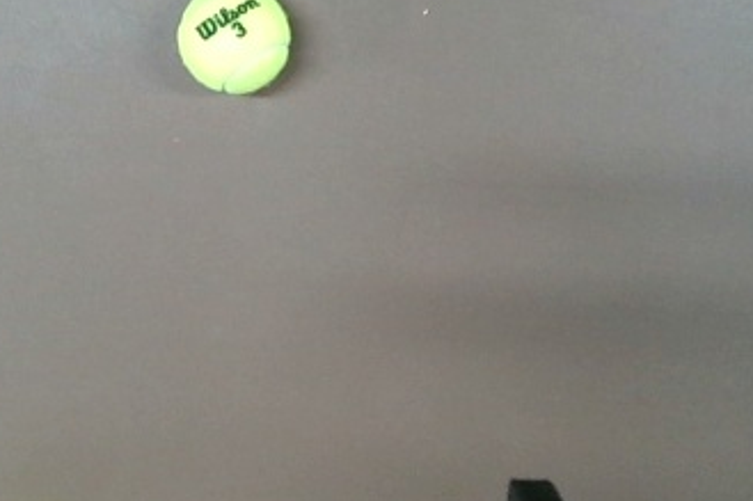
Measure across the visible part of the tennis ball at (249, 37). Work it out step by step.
Actual size ≈ 6.9 cm
Opposite edges: (177, 37), (291, 37)
Size in pixels = 291 - 177 = 114 px
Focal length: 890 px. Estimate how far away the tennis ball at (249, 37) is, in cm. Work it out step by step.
Distance from the camera = focal length · actual size / size in pixels = 890 · 6.9 / 114 = 53.9 cm
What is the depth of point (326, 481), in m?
0.625
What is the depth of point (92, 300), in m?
0.612
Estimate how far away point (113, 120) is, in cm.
59.3
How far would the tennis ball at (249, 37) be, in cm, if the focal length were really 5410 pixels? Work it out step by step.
Distance from the camera = focal length · actual size / size in pixels = 5410 · 6.9 / 114 = 327.4 cm
